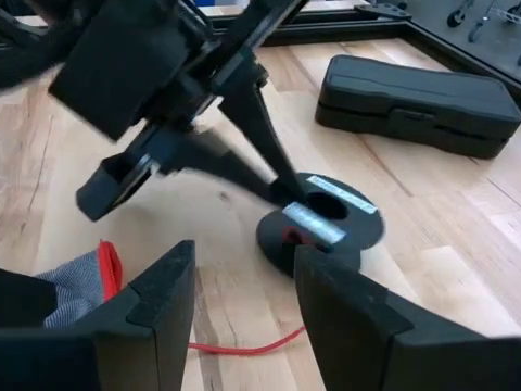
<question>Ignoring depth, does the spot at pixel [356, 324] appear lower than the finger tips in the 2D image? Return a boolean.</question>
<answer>True.</answer>
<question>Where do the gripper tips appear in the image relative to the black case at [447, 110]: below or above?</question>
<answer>In the image, the gripper tips are below the black case at [447, 110].</answer>
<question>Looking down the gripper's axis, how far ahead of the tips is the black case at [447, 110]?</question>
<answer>Approx. 19.5 cm.</answer>
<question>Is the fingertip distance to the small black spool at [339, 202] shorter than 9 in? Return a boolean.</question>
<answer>True</answer>
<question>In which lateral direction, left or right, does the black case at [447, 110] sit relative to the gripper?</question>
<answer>Looks like right.</answer>
